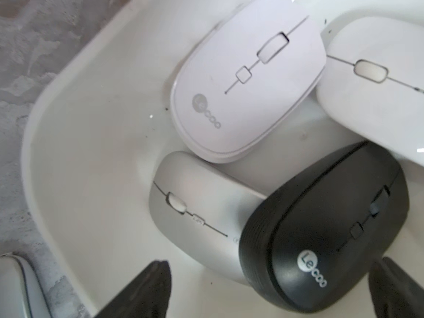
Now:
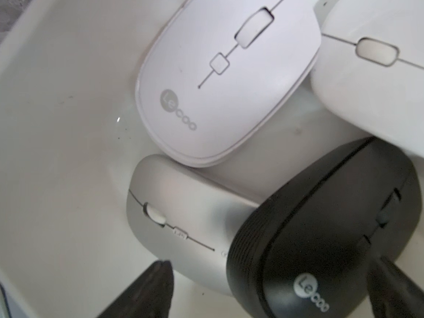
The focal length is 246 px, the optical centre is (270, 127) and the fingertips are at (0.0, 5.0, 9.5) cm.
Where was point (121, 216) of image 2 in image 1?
[143, 206]
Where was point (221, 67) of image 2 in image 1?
[245, 77]
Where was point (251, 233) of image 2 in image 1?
[262, 216]
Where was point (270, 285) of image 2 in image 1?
[277, 258]
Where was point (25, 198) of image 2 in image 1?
[74, 178]
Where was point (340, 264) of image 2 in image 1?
[337, 245]
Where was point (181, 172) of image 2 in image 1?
[202, 166]
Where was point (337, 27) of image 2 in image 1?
[339, 50]
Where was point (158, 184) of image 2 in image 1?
[181, 176]
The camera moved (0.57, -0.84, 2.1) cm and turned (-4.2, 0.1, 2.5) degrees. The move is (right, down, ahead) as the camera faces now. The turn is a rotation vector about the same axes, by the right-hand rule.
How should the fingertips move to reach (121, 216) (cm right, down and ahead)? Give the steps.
Match in image 1: (143, 206)
Lens distortion: small
With the camera's turn undone = (143, 206) rotated by (4.2, -0.1, -2.5) degrees = (148, 192)
Parallax in x = 148 - 121 = 27 px
Pixels from centre = 148 - 270 = -122 px
Depth = (focal length * move right - pixels from centre * move ahead) / parallax = (246 * 0.57 - (-122) * 2.1) / 27 = (140.22 - (-256.2)) / 27 = 396.42 / 27 = 14.7 cm
Right of the camera ~ -8.9 cm
Down from the camera ~ 4.9 cm
Offset = (right, down, depth) - fingertips = (-8.9, 4.9, 14.7) - (0.0, 5.0, 9.5) = (-8.9, -0.1, 5.2) cm
Would the fingertips close on that exact spot? no
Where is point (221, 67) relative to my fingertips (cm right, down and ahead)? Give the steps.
Match in image 1: (245, 77)
Lens distortion: small
With the camera's turn undone = (245, 77) rotated by (4.2, -0.1, -2.5) degrees = (242, 59)
Parallax in x = 242 - 221 = 21 px
Pixels from centre = 242 - 270 = -28 px
Depth = (focal length * move right - pixels from centre * move ahead) / parallax = (246 * 0.57 - (-28) * 2.1) / 21 = (140.22 - (-58.8)) / 21 = 199.02 / 21 = 9.5 cm
Right of the camera = (x - centre x) * depth / focal length = (221 - 270) * 9.5 / 246 = -1.9 cm
Down from the camera = (y - centre y) * depth / focal length = (67 - 127) * 9.5 / 246 = -2.3 cm
Offset = (right, down, depth) - fingertips = (-1.9, -2.3, 9.5) - (0.0, 5.0, 9.5) = (-1.9, -7.3, 0.0) cm
Would the fingertips close on that exact spot? no
